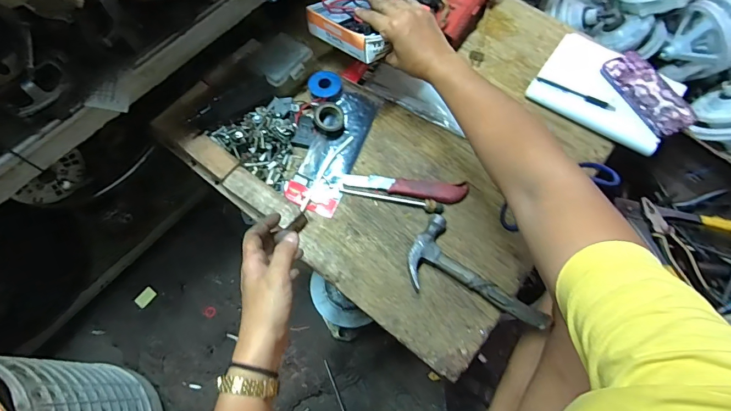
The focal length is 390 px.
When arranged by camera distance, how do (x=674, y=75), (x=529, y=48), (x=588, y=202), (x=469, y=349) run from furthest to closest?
1. (x=674, y=75)
2. (x=529, y=48)
3. (x=469, y=349)
4. (x=588, y=202)

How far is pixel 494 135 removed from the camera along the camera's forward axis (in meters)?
0.421

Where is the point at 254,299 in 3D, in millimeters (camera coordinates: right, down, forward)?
(-103, 87, 367)

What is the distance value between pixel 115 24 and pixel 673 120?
85.3 centimetres

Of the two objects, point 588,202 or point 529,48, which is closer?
point 588,202

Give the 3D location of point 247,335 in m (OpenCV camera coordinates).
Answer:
(-0.106, 0.118, 0.356)

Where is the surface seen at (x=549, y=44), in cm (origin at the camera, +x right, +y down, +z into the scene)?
(33.8, -29.5, 72.3)

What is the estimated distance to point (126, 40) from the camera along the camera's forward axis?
1.845ft

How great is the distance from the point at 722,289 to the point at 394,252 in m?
0.680

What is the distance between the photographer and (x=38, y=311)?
71.1 centimetres

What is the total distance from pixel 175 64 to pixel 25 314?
510 mm

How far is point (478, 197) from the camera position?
60.4 centimetres

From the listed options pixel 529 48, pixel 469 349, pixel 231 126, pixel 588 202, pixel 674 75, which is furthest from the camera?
pixel 674 75

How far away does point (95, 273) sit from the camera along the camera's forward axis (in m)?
0.817

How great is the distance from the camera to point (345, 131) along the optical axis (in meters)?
0.643

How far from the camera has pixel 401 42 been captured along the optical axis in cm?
51.7

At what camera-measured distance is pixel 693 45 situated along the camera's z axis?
806mm

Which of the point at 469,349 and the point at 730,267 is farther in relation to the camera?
the point at 730,267

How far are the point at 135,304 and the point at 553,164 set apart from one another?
2.816 ft

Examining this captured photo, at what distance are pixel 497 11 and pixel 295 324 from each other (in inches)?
29.25

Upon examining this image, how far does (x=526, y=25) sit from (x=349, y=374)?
2.504 ft

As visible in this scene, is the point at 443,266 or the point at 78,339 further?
the point at 78,339

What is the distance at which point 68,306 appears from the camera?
76.9 centimetres
